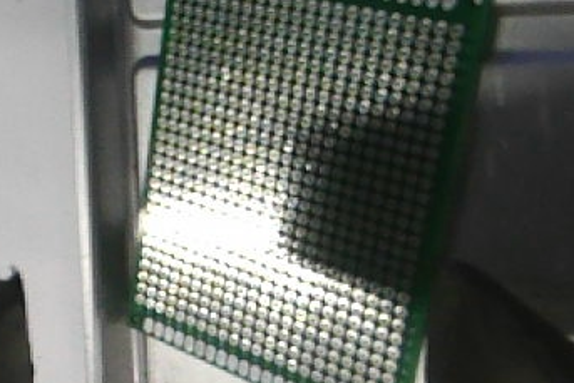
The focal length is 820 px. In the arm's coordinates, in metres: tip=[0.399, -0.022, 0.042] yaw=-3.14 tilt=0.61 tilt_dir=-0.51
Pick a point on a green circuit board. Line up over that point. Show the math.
Green circuit board: pixel (318, 84)
Spot straight below the gripper: (331, 274)
Offset right in the picture ≈ -0.002 m
Offset up in the picture ≈ 0.034 m
Picture right, in the arm's axes = (cos(yaw), sin(yaw)) = (cos(-3.14), sin(-3.14)) = (-1.000, -0.002)
Picture up, in the arm's axes = (-sin(yaw), cos(yaw)) = (0.002, -1.000)
Move = offset right × picture right + offset up × picture up = -0.002 × (-1.000, -0.002) + 0.034 × (0.002, -1.000) = (0.002, -0.034) m
Target = tip + move = (0.399, -0.022) + (0.002, -0.034) = (0.401, -0.056) m
Length of the move = √(0.002² + (-0.034)²) = 0.034 m
Already lined up (within 0.02 m)? 0.034 ≥ 0.02, so no
